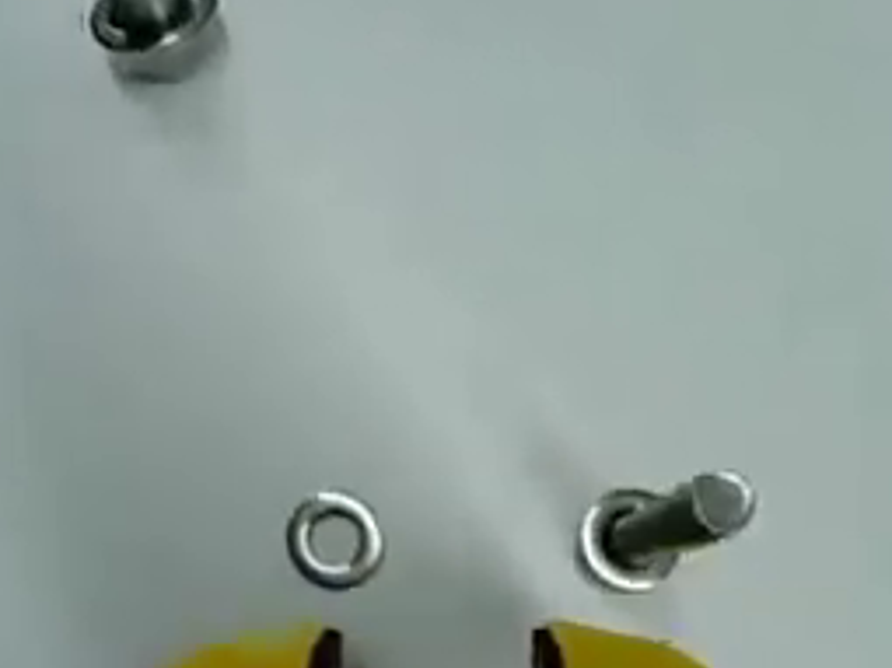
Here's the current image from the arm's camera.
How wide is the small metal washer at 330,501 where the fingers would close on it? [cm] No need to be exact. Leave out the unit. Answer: 2
